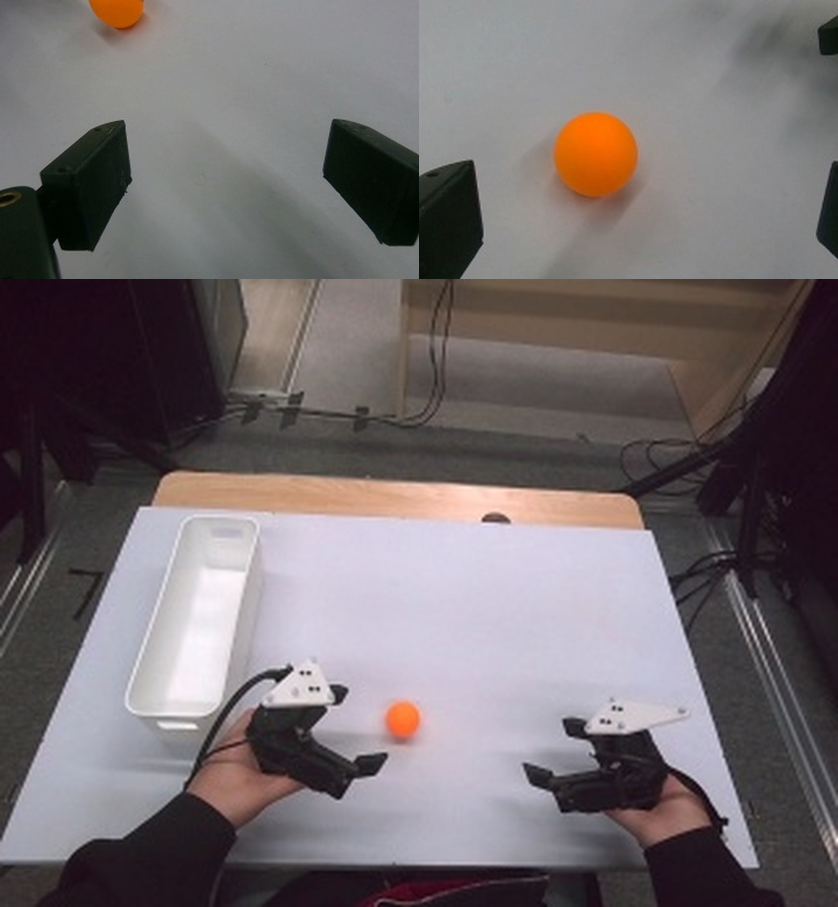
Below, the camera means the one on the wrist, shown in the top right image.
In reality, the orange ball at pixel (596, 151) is 3.8 cm wide.
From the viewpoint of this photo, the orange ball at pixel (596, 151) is 15.0 cm away.
